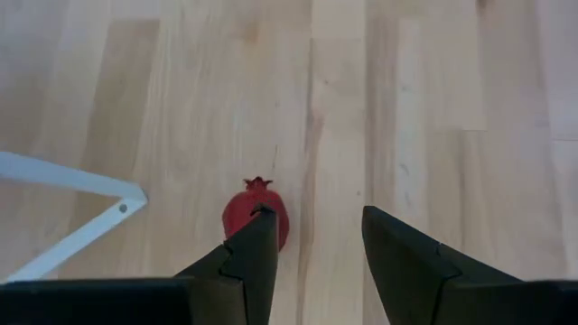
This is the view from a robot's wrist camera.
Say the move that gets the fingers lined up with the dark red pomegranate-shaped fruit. left by 1.7 in, then down by 1.5 in
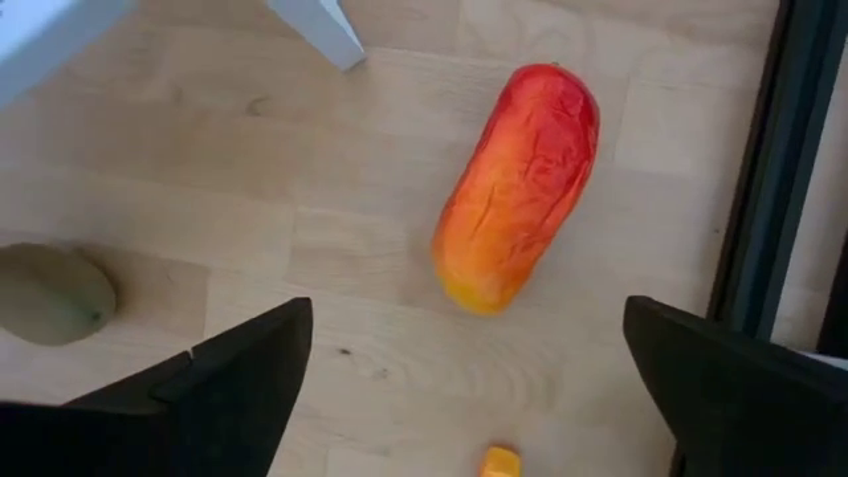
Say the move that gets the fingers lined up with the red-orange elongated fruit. right by 1.2 in, then up by 0.6 in
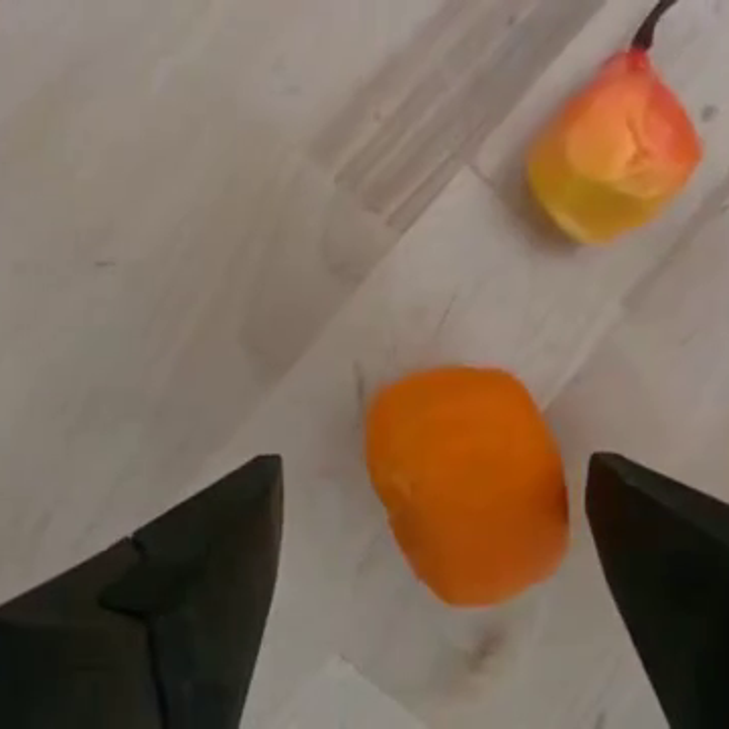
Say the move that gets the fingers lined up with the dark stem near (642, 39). right by 1.9 in, then up by 2.9 in
